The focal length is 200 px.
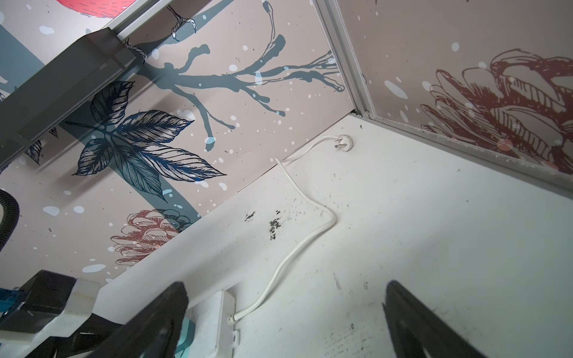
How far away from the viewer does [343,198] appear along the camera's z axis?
0.33 metres

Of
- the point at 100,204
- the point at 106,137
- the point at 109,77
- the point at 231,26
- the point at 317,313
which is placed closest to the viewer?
the point at 317,313

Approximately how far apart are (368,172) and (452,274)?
0.594 ft

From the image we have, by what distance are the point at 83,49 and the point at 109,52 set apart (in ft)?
0.11

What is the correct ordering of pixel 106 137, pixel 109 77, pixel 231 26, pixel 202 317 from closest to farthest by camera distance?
pixel 202 317
pixel 109 77
pixel 231 26
pixel 106 137

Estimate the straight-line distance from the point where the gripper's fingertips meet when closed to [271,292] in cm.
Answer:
20.6

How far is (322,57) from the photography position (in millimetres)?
518

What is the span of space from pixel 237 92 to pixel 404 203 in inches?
17.56

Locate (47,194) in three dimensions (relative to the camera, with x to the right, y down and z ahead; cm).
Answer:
(-62.8, 4.5, 52.8)

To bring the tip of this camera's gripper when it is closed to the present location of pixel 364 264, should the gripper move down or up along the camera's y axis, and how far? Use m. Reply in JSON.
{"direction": "down", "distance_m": 0.046}

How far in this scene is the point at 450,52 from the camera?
0.864 ft

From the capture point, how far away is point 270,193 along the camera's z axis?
471 millimetres

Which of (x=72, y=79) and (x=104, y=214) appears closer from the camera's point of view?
(x=72, y=79)

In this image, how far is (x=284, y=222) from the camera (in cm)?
36.8

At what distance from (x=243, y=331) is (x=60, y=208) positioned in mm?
641

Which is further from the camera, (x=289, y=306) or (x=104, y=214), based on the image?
(x=104, y=214)

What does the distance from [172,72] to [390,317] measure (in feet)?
1.90

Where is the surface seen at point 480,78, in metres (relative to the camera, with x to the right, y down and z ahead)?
(0.241, -0.113, 0.248)

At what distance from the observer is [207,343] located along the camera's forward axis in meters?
0.23

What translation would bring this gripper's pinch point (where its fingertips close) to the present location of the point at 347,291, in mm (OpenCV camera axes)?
(69, 70, 128)

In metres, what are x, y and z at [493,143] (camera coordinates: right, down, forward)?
(0.298, -0.044, 0.288)

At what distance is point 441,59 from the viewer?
0.28 m

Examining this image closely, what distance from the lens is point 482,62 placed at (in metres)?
0.23

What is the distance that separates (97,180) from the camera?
539 millimetres

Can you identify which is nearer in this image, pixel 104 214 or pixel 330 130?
pixel 330 130

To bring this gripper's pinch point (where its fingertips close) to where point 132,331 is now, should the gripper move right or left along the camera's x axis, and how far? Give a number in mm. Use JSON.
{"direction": "left", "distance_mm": 49}
